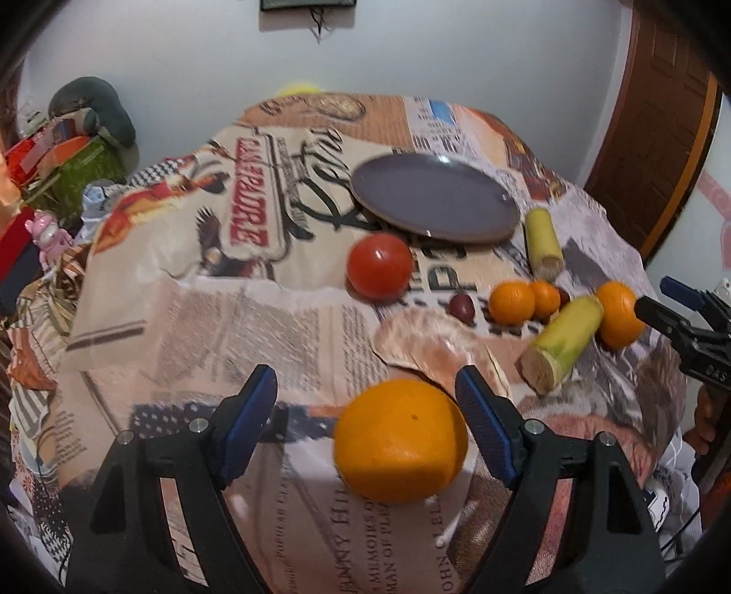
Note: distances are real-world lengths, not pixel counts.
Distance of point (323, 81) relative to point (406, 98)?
I'd say 72.0 centimeters.
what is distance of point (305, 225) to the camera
Depth: 25.1 centimeters.
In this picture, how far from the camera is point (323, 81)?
Approximately 100.1 centimeters.
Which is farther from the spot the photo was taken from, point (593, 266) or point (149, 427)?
I think point (593, 266).
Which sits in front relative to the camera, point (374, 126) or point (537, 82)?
I'd say point (374, 126).
